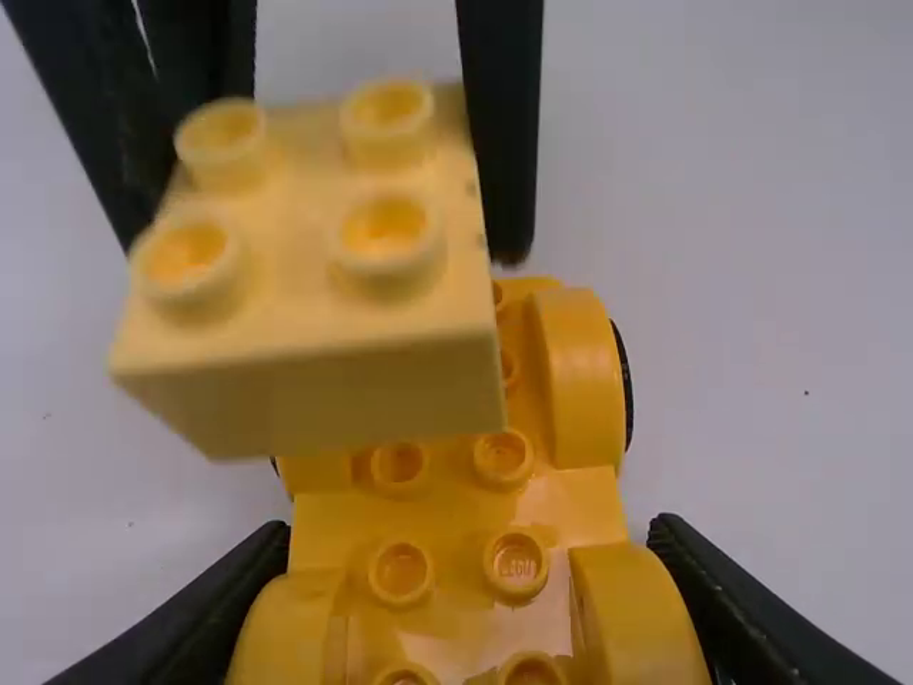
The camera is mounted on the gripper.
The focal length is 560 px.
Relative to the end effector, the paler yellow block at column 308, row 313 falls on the left.
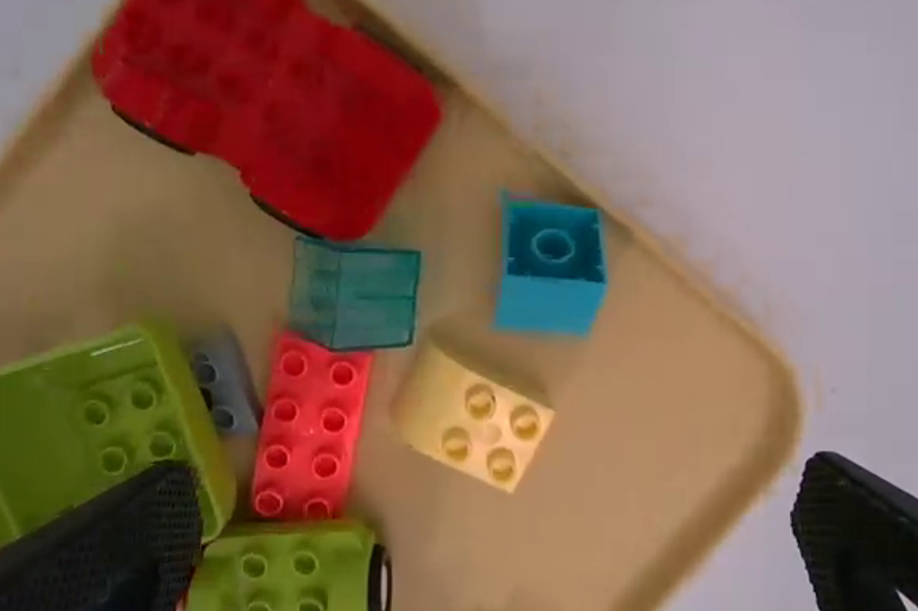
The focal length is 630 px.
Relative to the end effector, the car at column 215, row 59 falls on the left.
